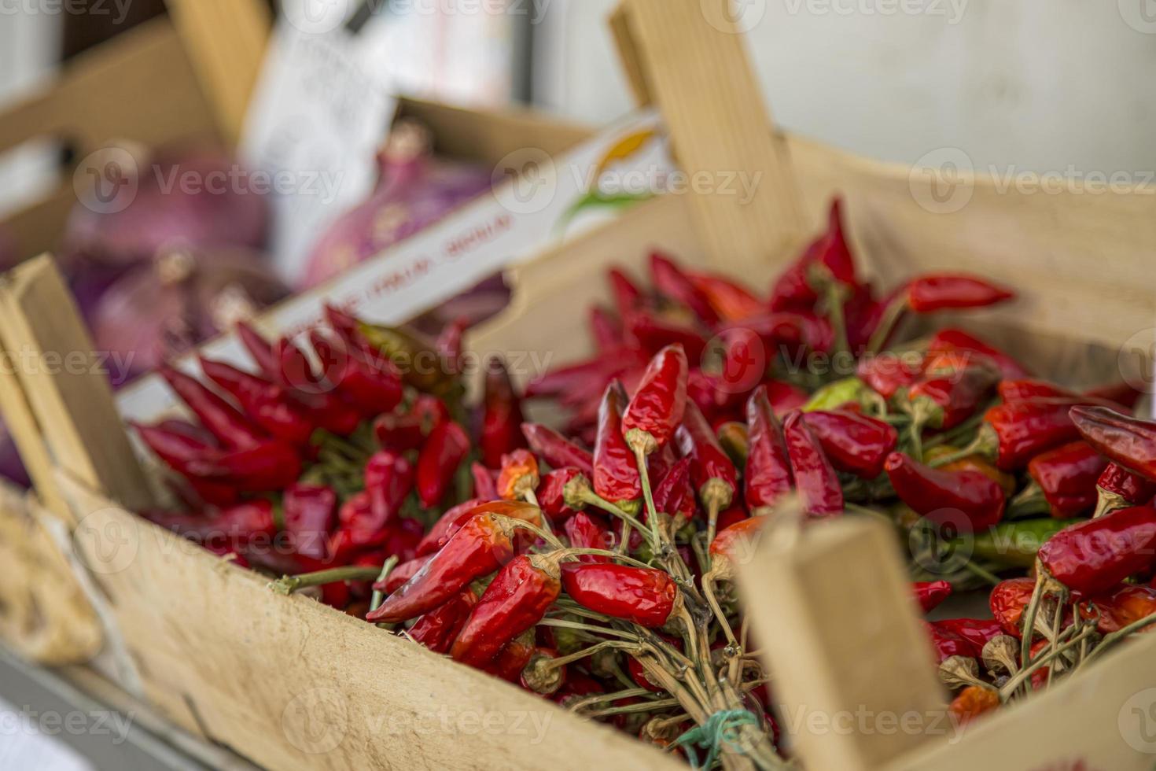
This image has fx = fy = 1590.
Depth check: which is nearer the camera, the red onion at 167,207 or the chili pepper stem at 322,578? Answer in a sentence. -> The nearer one is the chili pepper stem.
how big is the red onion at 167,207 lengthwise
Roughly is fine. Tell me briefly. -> About 4 inches.
